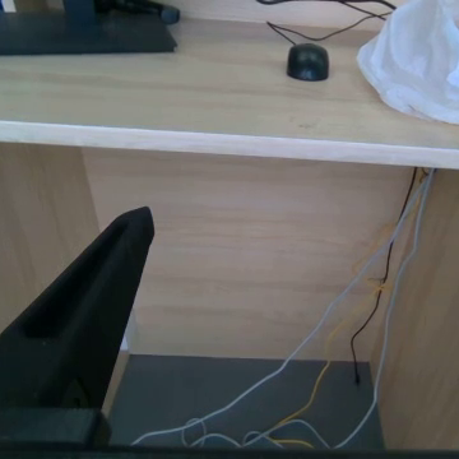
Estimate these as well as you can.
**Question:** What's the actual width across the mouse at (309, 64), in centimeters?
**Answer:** I'd put it at 4.7 cm.

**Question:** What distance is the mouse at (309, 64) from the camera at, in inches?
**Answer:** It's 19.2 in away.

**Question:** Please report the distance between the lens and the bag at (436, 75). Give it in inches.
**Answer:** About 14.7 in.

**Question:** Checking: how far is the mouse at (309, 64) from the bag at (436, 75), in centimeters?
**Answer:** That's roughly 16.9 cm.

